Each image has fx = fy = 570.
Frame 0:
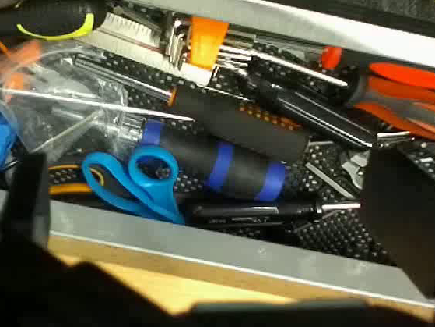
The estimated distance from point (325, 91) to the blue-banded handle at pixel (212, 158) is 3.7 inches.
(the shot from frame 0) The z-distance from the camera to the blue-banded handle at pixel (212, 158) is 17.1 inches.
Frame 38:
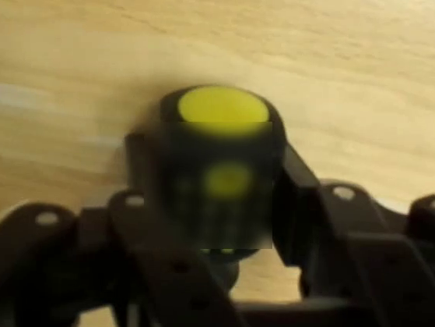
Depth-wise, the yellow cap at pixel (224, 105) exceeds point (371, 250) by 1.8 inches.
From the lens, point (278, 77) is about 6.3 inches away.
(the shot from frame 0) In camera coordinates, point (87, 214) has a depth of 16.1 inches.
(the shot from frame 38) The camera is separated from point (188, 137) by 5.5 inches.
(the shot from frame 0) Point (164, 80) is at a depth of 16.5 inches.
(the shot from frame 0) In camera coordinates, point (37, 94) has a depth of 15.4 inches.
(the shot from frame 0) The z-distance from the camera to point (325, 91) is 16.8 inches.
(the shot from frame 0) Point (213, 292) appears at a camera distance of 15.5 inches.
